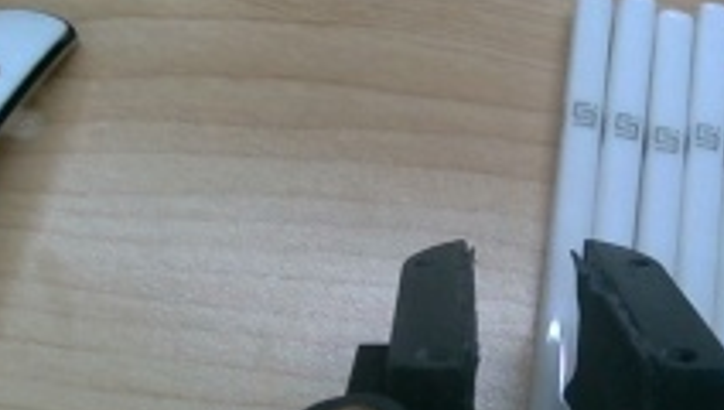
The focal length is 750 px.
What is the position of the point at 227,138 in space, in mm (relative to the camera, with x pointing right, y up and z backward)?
(-24, 12, -142)

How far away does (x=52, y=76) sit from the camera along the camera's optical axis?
0.491 ft

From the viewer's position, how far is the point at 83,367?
12.5cm

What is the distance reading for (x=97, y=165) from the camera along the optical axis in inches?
5.55

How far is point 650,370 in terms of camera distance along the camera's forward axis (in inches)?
2.69

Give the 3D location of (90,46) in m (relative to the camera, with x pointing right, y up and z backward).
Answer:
(-0.051, 0.030, -0.152)

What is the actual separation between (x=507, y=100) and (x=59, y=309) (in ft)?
0.288

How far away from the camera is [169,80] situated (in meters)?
0.148

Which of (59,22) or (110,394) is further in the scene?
(59,22)

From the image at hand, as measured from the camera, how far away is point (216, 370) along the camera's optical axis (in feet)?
0.406

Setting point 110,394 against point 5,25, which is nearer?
point 110,394

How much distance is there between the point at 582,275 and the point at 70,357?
0.276 feet

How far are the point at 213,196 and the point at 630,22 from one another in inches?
3.38

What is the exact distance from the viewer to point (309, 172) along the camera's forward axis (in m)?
0.138

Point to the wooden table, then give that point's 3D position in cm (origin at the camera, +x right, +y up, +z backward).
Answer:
(251, 124), at (-2.0, 1.5, -14.3)

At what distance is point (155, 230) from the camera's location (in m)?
0.135

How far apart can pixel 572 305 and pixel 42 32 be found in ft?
0.352
